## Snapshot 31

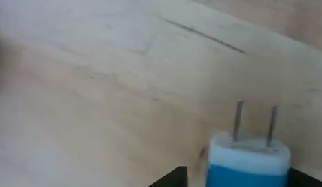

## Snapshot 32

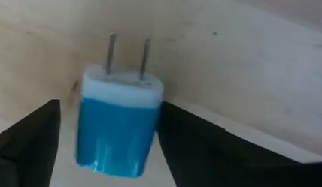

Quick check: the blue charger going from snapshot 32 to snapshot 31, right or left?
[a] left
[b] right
b
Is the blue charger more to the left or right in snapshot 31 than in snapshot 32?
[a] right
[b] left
a
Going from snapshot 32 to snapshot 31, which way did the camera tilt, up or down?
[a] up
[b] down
a
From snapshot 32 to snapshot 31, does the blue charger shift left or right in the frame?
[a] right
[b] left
a
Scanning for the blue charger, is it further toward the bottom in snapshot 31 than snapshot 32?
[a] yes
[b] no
a
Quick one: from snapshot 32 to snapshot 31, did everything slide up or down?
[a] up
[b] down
b
